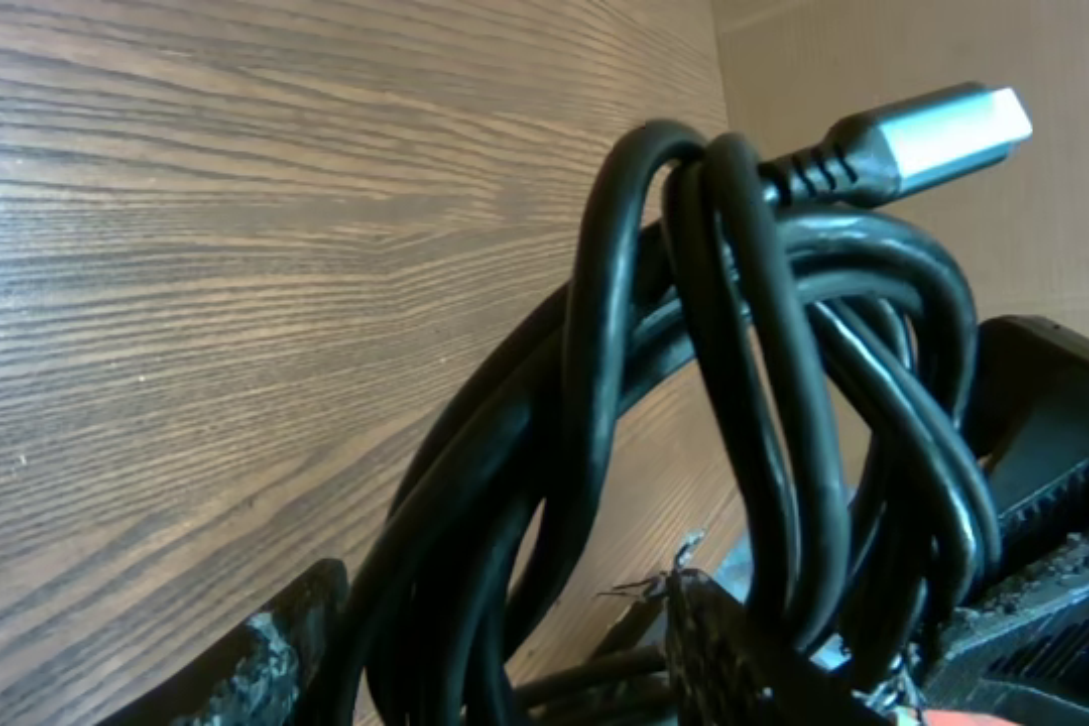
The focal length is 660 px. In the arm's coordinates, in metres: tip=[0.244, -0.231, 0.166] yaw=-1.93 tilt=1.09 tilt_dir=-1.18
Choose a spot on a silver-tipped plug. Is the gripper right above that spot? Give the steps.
Silver-tipped plug: pixel (930, 130)
Spot straight below the gripper: (38, 536)
Offset right in the image ≈ 0.031 m
Offset up in the image ≈ 0.070 m
Image right, in the arm's axes = (cos(yaw), sin(yaw)) = (cos(-1.93), sin(-1.93)) = (-0.352, -0.936)
Image up, in the arm's axes = (-sin(yaw), cos(yaw)) = (0.936, -0.352)
Move = offset right × image right + offset up × image up = 0.031 × (-0.352, -0.936) + 0.070 × (0.936, -0.352) = (0.055, -0.054) m
Target = tip + move = (0.244, -0.231) + (0.055, -0.054) = (0.299, -0.285) m
Distance to move = √(0.055² + (-0.054)²) = 0.077 m
Lined up (within 0.02 m)? 0.077 ≥ 0.02, so no
